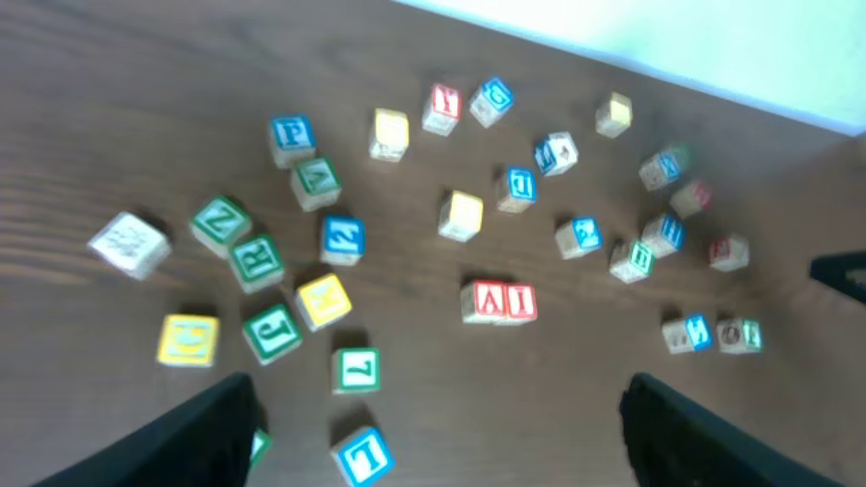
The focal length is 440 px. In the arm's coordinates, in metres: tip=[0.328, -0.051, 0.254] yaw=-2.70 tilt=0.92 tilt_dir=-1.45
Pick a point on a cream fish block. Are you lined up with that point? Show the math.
Cream fish block: pixel (462, 214)
Going straight down, the gripper lands at: (295, 420)
Gap right in the image ≈ 0.120 m
Gap up in the image ≈ 0.174 m
Image right, in the arm's axes = (cos(yaw), sin(yaw)) = (cos(-2.70), sin(-2.70)) = (-0.904, -0.427)
Image up, in the arm's axes = (-sin(yaw), cos(yaw)) = (0.427, -0.904)
Move = gap right · image right + gap up · image up = 0.120 · (-0.904, -0.427) + 0.174 · (0.427, -0.904) = (-0.034, -0.209) m
New position = tip + move = (0.328, -0.051) + (-0.034, -0.209) = (0.294, -0.260) m
Distance to move = √((-0.034)² + (-0.209)²) = 0.212 m
Lined up (within 0.02 m)? 0.212 ≥ 0.02, so no
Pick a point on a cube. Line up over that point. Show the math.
Cube: pixel (127, 244)
Going straight down, the gripper lands at: (295, 420)
Gap right in the image ≈ -0.124 m
Gap up in the image ≈ 0.105 m
Image right, in the arm's axes = (cos(yaw), sin(yaw)) = (cos(-2.70), sin(-2.70)) = (-0.904, -0.427)
Image up, in the arm's axes = (-sin(yaw), cos(yaw)) = (0.427, -0.904)
Move = gap right · image right + gap up · image up = -0.124 · (-0.904, -0.427) + 0.105 · (0.427, -0.904) = (0.157, -0.042) m
New position = tip + move = (0.328, -0.051) + (0.157, -0.042) = (0.485, -0.093) m
Distance to move = √(0.157² + (-0.042)²) = 0.163 m
Lined up before moving (within 0.02 m)? 0.163 ≥ 0.02, so no
